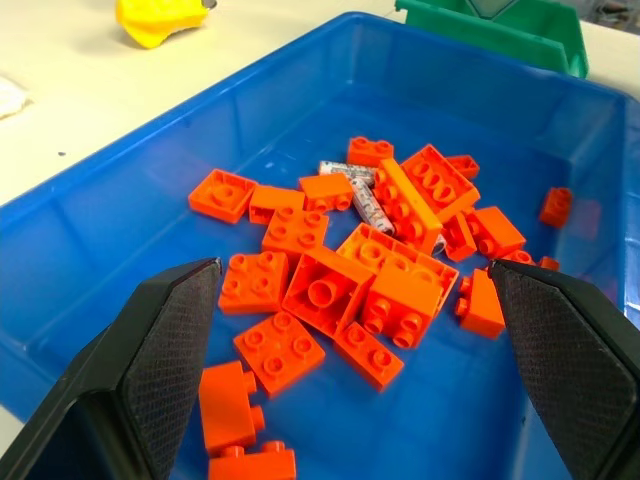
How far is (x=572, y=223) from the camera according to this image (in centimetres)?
24.4

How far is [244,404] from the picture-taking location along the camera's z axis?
0.15 meters

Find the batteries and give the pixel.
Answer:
(357, 197)

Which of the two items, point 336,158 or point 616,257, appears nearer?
point 616,257

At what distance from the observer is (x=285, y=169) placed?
0.888 ft

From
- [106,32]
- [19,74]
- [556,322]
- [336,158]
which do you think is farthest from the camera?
[106,32]

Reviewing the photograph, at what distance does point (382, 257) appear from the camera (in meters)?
0.22

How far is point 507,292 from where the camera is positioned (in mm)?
94

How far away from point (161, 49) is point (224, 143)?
0.713ft

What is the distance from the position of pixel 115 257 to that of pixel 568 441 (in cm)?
19.9

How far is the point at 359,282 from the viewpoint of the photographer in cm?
17.0

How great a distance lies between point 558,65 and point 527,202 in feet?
0.38

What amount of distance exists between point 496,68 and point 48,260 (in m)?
0.33

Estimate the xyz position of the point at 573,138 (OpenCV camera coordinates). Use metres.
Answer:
(0.199, -0.082, 0.305)

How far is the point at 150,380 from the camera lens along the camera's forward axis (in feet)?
0.21

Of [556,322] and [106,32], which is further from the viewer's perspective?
[106,32]

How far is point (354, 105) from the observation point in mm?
337

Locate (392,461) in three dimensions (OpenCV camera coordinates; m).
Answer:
(0.029, 0.087, 0.155)
